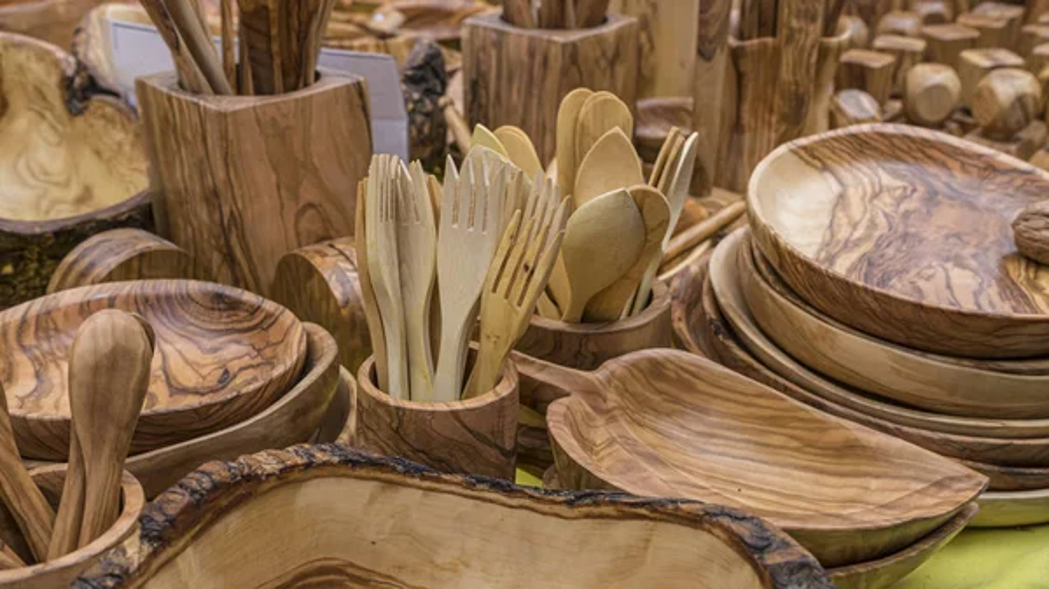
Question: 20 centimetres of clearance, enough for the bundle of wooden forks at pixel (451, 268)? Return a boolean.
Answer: true

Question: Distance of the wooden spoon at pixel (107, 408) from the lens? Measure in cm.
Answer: 56.9 centimetres

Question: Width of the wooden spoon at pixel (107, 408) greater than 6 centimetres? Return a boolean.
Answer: false

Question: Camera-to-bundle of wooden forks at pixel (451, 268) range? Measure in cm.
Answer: 67.1 centimetres

